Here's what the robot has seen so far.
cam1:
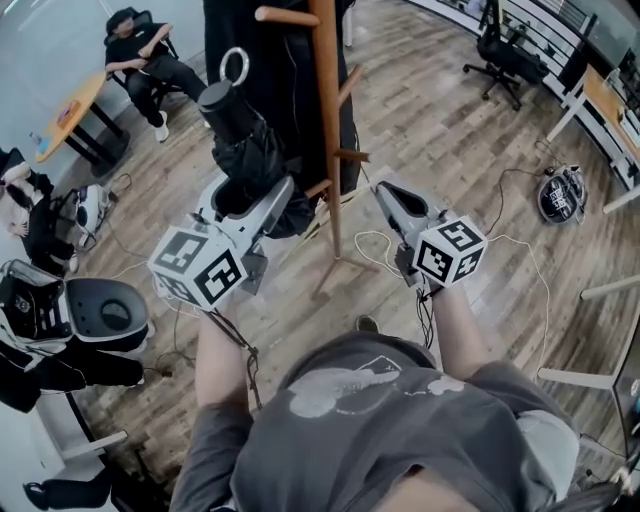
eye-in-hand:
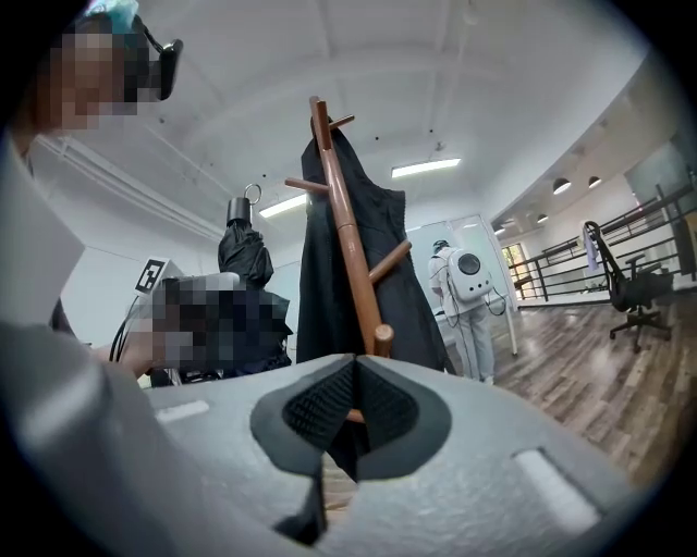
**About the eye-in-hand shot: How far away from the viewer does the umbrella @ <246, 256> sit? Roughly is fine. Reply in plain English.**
Relative to the camera, the umbrella @ <246, 256> sits at a depth of 0.2 metres.

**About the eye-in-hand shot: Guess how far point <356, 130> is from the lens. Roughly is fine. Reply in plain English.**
The depth at point <356, 130> is 2.2 metres.

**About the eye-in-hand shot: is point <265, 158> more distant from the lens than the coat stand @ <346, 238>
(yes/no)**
yes

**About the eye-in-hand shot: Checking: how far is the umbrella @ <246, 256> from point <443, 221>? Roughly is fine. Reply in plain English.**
The 3D distance between the umbrella @ <246, 256> and point <443, 221> comes to 4.0 metres.

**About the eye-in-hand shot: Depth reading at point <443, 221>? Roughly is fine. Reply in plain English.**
The distance from the camera to point <443, 221> is 3.3 metres.

